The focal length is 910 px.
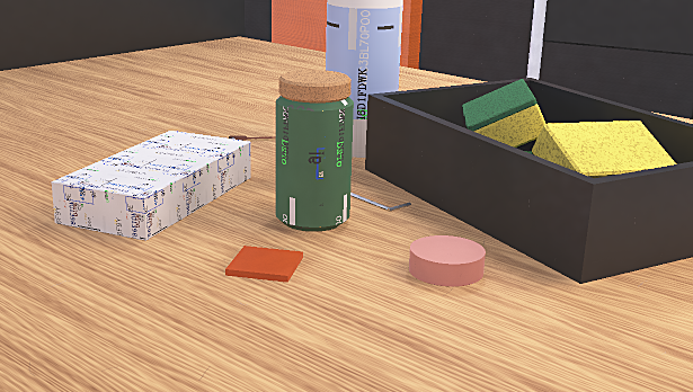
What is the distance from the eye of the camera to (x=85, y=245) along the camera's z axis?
2.280 ft

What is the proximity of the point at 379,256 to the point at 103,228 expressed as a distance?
0.220 metres

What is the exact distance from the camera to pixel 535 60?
215.7 cm

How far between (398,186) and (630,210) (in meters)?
0.248

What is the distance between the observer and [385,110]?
85.1 centimetres

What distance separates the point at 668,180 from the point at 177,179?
1.236ft

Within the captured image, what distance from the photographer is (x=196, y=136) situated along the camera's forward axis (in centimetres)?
86.0

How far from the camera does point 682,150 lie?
2.624 feet

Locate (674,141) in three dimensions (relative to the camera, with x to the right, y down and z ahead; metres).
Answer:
(0.285, -0.047, 0.806)

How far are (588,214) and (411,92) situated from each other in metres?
0.294

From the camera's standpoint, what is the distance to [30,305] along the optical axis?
594 mm

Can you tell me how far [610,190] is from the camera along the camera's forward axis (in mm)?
640

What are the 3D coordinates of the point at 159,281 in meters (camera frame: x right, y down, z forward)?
(-0.132, 0.060, 0.637)

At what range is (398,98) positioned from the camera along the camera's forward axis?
88.2 centimetres

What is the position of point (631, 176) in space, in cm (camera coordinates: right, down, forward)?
(20.1, -1.4, 65.0)

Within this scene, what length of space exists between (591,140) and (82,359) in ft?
1.463

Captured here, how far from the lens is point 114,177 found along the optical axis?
737 millimetres

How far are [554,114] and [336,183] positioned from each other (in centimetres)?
31.1
